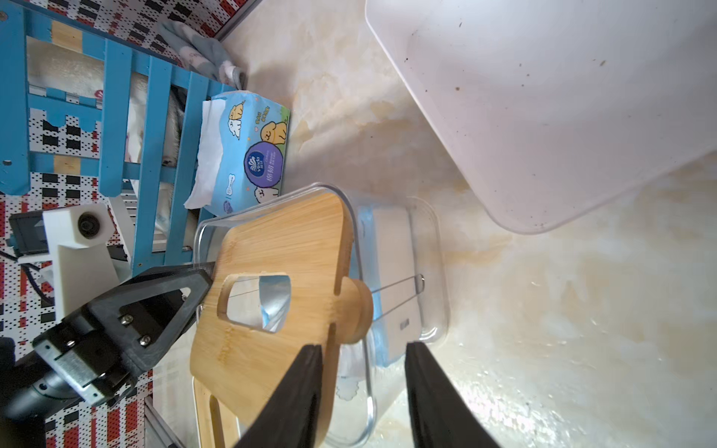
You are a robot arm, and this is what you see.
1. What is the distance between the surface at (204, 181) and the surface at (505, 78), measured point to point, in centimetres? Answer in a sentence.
The distance is about 33.2cm.
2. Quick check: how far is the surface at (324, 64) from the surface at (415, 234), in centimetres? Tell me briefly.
Just about 20.5cm.
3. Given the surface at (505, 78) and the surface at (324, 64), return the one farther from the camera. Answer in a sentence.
That's the surface at (324, 64).
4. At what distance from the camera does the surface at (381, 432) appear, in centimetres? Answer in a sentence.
That's 23.0cm.
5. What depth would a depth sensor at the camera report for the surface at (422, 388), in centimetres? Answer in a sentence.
The depth is 7.8cm.
